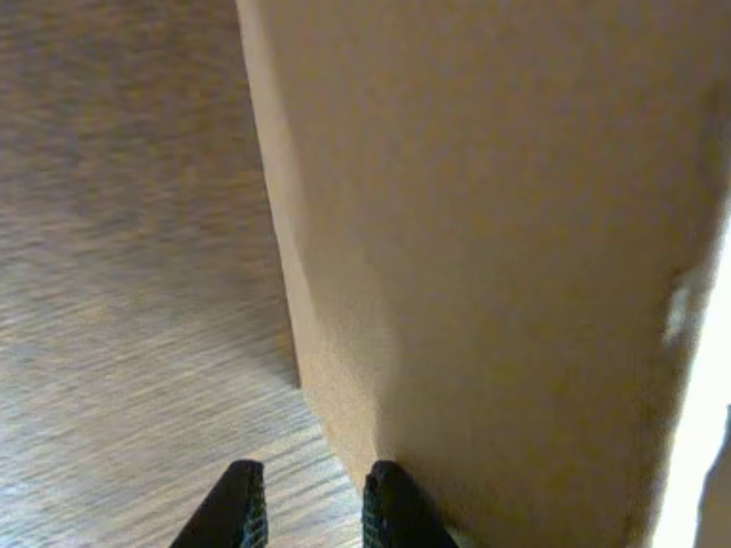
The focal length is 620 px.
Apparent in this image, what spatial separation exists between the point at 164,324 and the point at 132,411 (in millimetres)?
24

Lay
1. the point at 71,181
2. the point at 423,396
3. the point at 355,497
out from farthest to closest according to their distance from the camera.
1. the point at 355,497
2. the point at 71,181
3. the point at 423,396

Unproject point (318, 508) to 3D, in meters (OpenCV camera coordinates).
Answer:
(-0.014, 0.068, 0.179)

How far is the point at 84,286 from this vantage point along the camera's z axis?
12.4 centimetres

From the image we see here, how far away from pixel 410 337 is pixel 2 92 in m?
0.08

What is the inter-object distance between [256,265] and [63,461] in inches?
2.54

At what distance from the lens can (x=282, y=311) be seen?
146 millimetres

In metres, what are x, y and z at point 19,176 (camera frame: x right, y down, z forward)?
(-0.064, -0.018, 0.110)

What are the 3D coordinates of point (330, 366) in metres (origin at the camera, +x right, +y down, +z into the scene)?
(-0.008, 0.019, 0.130)

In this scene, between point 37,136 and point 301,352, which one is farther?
point 301,352

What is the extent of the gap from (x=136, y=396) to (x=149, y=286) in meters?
0.03

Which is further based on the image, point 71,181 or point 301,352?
point 301,352

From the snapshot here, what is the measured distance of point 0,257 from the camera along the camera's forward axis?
115 millimetres

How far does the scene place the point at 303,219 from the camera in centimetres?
12.2

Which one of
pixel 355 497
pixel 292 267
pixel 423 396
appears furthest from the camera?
pixel 355 497

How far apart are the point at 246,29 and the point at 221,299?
0.06 metres

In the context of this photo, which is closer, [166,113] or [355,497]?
[166,113]

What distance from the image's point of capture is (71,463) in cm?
14.0

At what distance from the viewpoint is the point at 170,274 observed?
0.428 feet

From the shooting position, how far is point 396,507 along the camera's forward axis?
7.7 cm

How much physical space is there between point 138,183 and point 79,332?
35 millimetres

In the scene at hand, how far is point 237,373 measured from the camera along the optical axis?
148 mm

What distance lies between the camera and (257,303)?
0.467 ft
